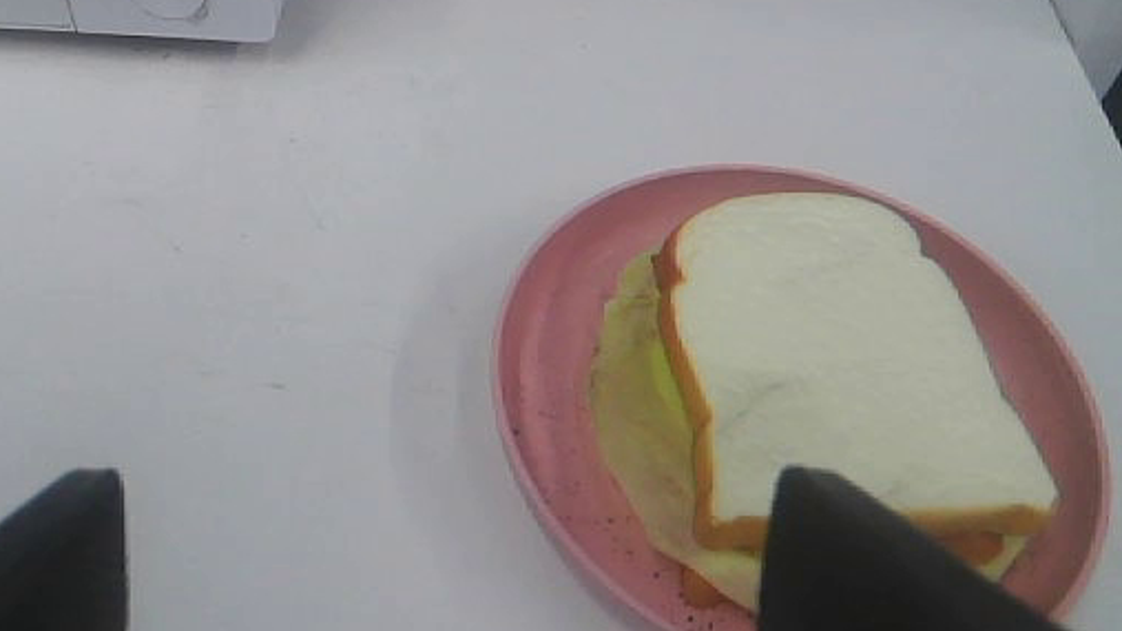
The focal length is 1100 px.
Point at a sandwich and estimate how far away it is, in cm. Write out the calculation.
Pixel: (791, 330)
Endpoints: (634, 504), (975, 330)
Apparent span = sqrt((975 - 634)^2 + (504 - 330)^2) = 383 px
True span ≈ 13.0 cm
Depth = focal length * true span / apparent span = 1100 * 13.0 / 383 = 37.3 cm
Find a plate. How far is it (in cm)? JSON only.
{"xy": [545, 342], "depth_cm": 41.9}
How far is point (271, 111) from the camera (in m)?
0.512
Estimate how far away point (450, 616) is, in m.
0.364
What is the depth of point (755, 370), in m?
0.367
